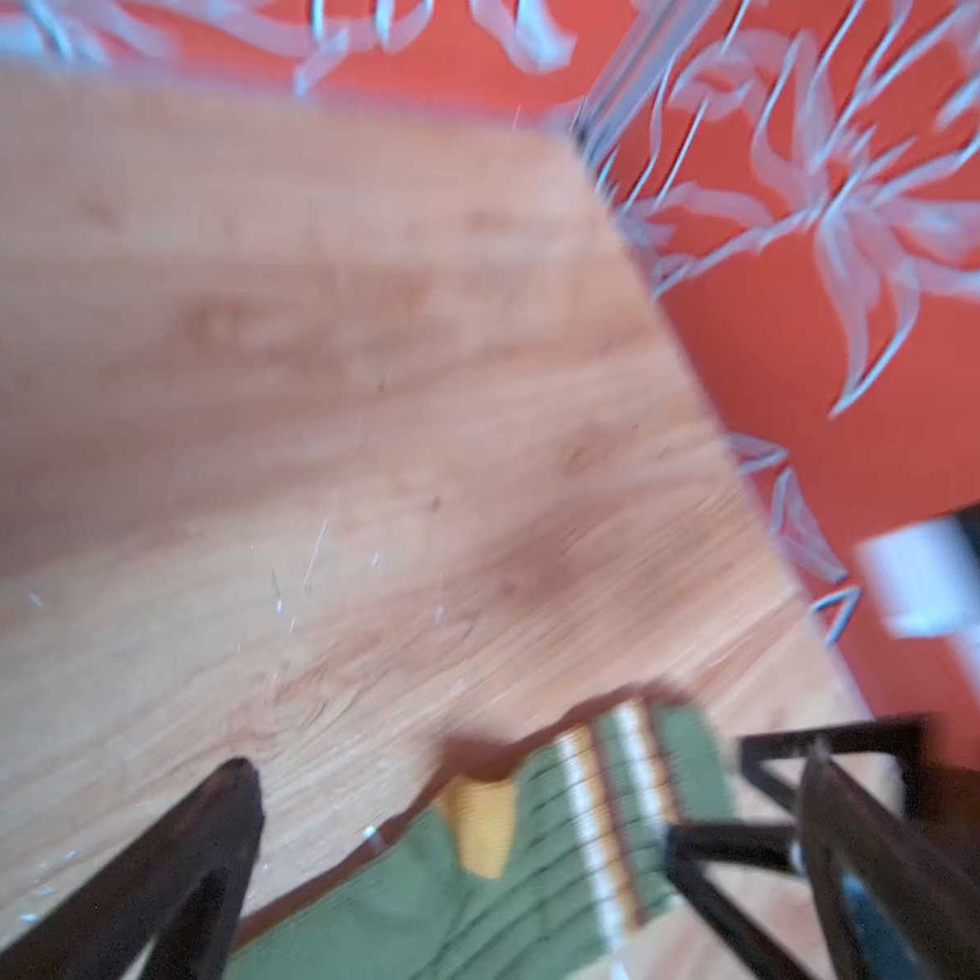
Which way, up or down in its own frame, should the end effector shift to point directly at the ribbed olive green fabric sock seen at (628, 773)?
down
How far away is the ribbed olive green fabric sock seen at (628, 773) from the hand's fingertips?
about 26.0 cm
